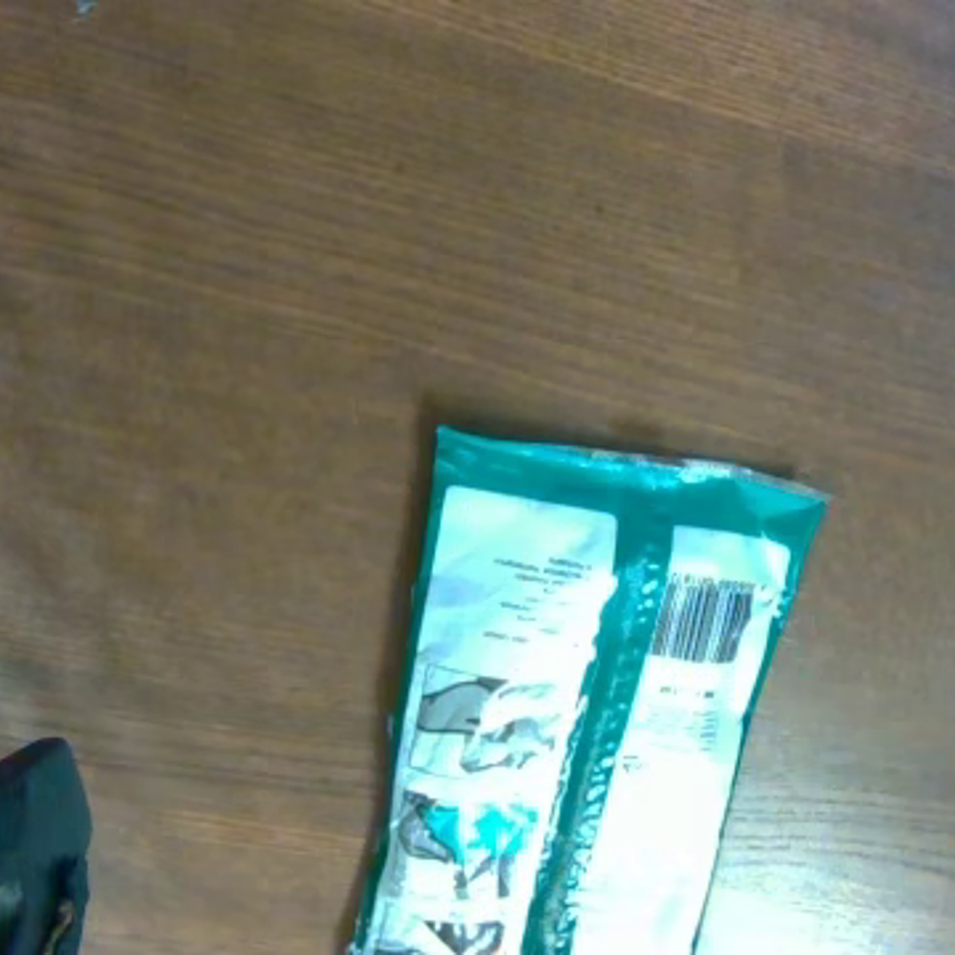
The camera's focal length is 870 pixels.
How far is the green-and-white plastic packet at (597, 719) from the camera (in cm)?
32.2
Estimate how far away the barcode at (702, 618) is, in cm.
31.4
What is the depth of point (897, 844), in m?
0.353
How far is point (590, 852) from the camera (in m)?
0.320
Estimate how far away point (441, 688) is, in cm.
29.6
